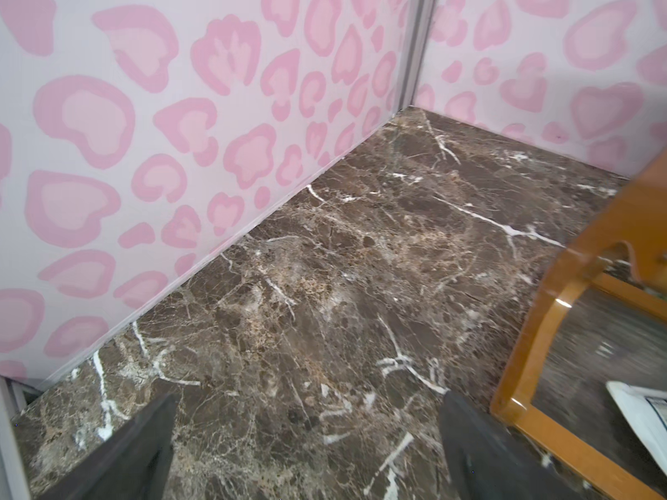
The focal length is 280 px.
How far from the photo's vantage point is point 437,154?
0.474m

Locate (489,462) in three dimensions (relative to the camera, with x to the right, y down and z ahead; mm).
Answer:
(38, 50, 74)

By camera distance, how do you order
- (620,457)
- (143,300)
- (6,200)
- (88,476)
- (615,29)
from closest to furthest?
(88,476)
(6,200)
(620,457)
(143,300)
(615,29)

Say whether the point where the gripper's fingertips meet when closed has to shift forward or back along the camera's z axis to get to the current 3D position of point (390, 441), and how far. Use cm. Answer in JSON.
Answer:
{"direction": "forward", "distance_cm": 14.0}

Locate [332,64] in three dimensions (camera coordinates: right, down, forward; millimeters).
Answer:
(-4, -262, 425)

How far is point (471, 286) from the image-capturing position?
32.4 cm

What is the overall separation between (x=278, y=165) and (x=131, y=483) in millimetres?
411

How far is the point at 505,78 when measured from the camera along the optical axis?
1.591ft

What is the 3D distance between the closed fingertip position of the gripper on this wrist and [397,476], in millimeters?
179

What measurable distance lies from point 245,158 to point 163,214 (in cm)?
13.0

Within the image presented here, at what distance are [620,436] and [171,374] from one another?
380 millimetres

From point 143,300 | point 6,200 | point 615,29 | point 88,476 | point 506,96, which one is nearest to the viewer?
point 88,476

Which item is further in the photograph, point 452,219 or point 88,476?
point 452,219

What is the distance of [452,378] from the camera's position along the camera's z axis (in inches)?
10.46

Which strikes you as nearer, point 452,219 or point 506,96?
point 452,219

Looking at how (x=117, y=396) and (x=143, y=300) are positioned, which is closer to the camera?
(x=117, y=396)

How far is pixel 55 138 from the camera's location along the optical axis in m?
0.216

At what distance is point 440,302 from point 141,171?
0.347m

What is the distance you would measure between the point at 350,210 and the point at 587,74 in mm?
379

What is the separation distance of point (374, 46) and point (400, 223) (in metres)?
0.303

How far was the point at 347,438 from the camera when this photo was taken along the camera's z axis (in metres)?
0.234

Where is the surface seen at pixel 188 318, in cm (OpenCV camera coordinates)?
(-15.9, 7.0, 29.1)

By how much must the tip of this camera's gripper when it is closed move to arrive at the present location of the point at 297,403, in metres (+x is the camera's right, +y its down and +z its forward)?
(-0.024, 0.078, 0.153)

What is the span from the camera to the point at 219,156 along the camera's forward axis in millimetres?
349

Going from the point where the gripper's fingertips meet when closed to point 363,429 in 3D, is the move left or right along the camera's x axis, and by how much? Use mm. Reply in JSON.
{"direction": "right", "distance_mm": 34}

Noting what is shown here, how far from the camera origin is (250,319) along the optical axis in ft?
0.959

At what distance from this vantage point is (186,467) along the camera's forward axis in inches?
8.49
